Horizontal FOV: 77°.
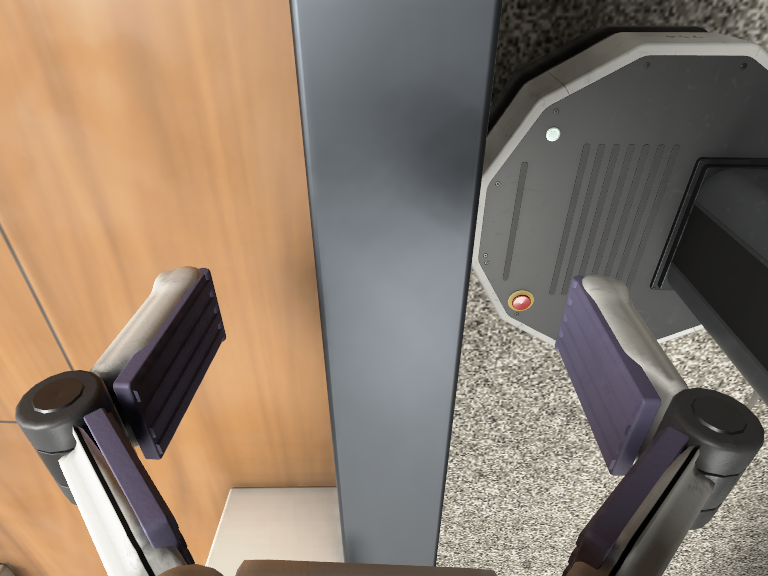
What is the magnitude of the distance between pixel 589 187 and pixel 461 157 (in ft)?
2.415

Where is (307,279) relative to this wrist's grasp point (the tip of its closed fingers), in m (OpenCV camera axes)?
(-0.029, -0.008, 0.036)

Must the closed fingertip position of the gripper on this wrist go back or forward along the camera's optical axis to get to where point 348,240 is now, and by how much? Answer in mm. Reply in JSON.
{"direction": "back", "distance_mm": 19}

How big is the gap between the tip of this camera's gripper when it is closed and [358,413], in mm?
40

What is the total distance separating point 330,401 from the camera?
0.493ft

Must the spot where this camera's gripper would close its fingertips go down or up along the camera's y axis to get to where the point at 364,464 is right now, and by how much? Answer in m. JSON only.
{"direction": "down", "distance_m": 0.056}

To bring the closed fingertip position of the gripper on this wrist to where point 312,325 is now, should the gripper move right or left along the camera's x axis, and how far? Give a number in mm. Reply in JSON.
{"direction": "left", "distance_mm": 29}

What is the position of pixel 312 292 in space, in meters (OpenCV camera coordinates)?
(-0.026, 0.002, 0.176)

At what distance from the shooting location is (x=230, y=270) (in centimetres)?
17.2

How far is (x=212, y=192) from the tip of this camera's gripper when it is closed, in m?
0.069

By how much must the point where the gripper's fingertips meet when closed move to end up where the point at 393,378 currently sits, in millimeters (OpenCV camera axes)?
(1, 22, 7)

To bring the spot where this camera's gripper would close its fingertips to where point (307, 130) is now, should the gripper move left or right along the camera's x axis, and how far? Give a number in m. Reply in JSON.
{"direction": "left", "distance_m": 0.018}

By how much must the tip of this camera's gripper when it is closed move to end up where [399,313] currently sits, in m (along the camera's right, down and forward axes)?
(0.003, 0.002, -0.007)

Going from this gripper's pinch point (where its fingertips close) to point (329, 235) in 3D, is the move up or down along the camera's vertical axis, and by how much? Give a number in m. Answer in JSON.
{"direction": "up", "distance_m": 0.018}

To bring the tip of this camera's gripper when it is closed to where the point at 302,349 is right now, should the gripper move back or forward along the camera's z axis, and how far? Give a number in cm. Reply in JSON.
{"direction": "forward", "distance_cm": 5.6}

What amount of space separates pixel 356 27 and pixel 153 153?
0.286ft

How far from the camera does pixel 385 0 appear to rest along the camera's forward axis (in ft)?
0.291

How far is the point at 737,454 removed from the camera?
3.22 inches

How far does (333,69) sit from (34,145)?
110 mm

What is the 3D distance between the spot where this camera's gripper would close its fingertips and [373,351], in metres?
0.014
